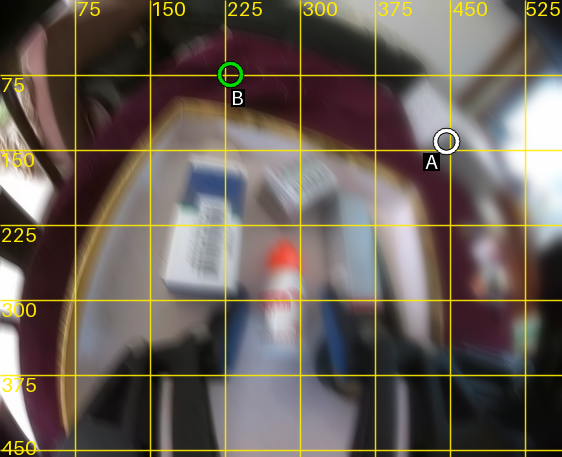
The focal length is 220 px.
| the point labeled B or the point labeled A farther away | the point labeled A |
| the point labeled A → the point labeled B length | 35.8 cm |
